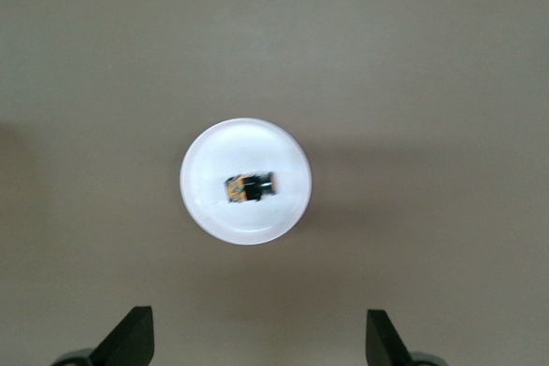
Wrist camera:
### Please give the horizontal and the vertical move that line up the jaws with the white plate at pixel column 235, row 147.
Slide 0.059m left and 0.073m up.

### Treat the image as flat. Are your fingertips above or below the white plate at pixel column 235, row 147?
In the image, the fingertips are below the white plate at pixel column 235, row 147.

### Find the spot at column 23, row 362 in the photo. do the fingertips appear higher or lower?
In the photo, the fingertips appear higher than the spot at column 23, row 362.

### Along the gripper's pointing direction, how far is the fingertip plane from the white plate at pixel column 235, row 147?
Something like 0.365m.

